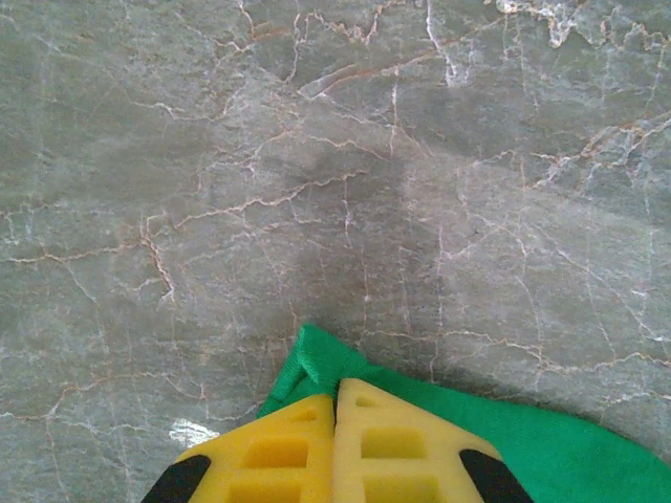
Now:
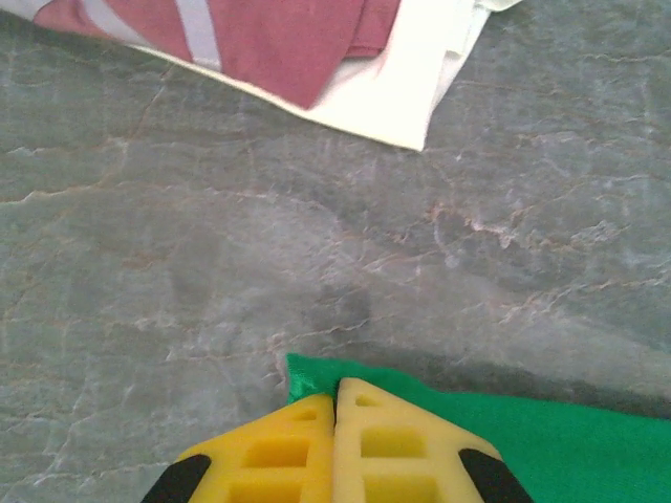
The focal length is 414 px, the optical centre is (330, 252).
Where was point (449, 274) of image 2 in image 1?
[450, 99]
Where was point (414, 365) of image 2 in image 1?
[385, 260]
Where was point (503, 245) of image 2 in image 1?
[555, 41]
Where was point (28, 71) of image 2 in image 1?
out of view
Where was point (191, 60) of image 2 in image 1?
out of view
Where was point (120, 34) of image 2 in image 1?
out of view
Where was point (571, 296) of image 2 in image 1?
[670, 133]
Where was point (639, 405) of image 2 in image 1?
out of view
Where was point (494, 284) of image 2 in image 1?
[531, 116]
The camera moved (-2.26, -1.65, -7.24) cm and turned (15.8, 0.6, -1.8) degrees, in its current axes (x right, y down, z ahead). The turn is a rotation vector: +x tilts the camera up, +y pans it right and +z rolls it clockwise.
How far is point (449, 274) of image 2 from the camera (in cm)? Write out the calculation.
In image 1: (450, 99)
Lens distortion: small
With the camera's turn undone = (450, 99) rotated by (-15.8, -0.6, 1.8) degrees = (441, 223)
Parallax in y = 223 − 274 = -51 px
Pixels from centre = 223 − 252 = -29 px
Depth = (focal length × move down − pixels from centre × move ahead) / parallax = (414 × (-1.65) − (-29) × (-7.24)) / (-51) = (-683.1 − 209.96) / (-51) = -893.06 / (-51) = 17.5 cm
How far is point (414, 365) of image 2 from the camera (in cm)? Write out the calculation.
In image 1: (385, 260)
Lens distortion: small
With the camera's turn undone = (385, 260) rotated by (-15.8, -0.6, 1.8) degrees = (381, 380)
Parallax in x = 381 − 414 = -33 px
Pixels from centre = 381 − 330 = 51 px
Depth = (focal length × move right − pixels from centre × move ahead) / parallax = (414 × (-2.26) − 51 × (-7.24)) / (-33) = (-935.64 − (-369.24)) / (-33) = -566.4 / (-33) = 17.2 cm
